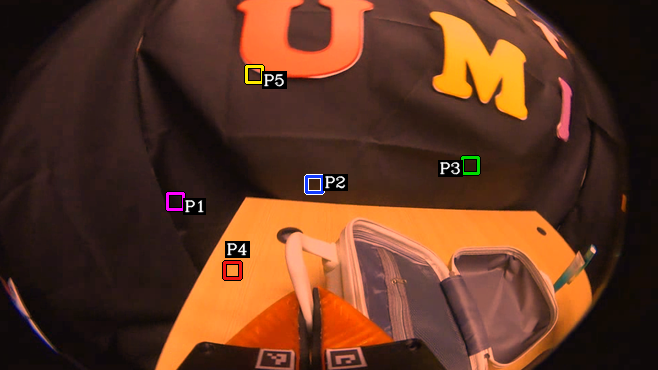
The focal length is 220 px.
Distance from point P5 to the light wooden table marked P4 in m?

0.449

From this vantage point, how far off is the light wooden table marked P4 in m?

0.295

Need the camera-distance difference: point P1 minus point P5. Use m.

0.098

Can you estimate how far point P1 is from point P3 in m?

0.829

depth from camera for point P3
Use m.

0.503

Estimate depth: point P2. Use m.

0.522

